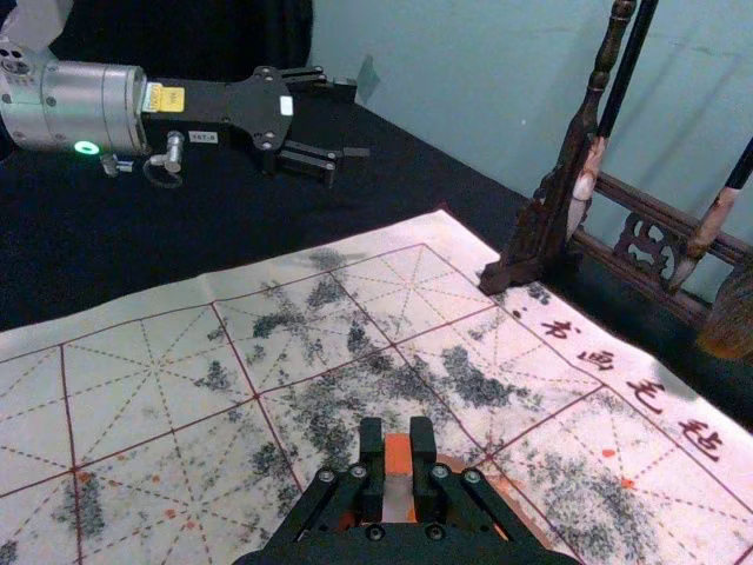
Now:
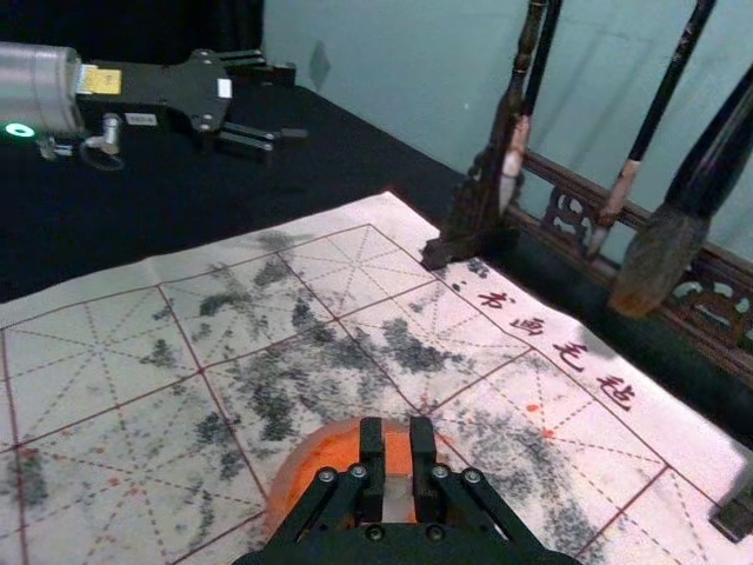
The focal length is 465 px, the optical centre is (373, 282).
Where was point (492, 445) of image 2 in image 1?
[566, 494]
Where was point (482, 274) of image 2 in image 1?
[544, 301]
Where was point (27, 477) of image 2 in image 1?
[85, 503]
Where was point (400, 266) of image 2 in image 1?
[457, 290]
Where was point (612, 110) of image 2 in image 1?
[690, 129]
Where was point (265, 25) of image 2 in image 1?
[314, 39]
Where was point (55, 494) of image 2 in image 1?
[112, 524]
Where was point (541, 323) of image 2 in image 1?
[611, 356]
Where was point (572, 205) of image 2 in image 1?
[651, 232]
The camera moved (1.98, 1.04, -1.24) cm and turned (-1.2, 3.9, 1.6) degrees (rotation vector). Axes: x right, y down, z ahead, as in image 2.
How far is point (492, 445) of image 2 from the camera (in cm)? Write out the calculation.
Match in image 1: (566, 494)
Lens distortion: small
With the camera's turn undone = (566, 494) rotated by (1.2, -3.9, -1.6) degrees = (534, 472)
Parallax in x = 534 − 492 = 42 px
Pixels from centre = 534 − 373 = 161 px
Depth = (focal length × move right − pixels from centre × move ahead) ÷ parallax = (465 × 1.98 − 161 × (-1.24)) ÷ 42 = (920.7 − (-199.64)) ÷ 42 = 1120.34 ÷ 42 = 26.7 cm
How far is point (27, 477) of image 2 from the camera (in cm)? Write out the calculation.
Match in image 1: (85, 503)
Lens distortion: small
With the camera's turn undone = (85, 503) rotated by (1.2, -3.9, -1.6) degrees = (49, 510)
Parallax in y = 510 − 477 = 33 px
Pixels from centre = 510 − 282 = 228 px
Depth = (focal length × move down − pixels from centre × move ahead) ÷ parallax = (465 × 1.04 − 228 × (-1.24)) ÷ 33 = (483.6 − (-282.72)) ÷ 33 = 766.32 ÷ 33 = 23.2 cm
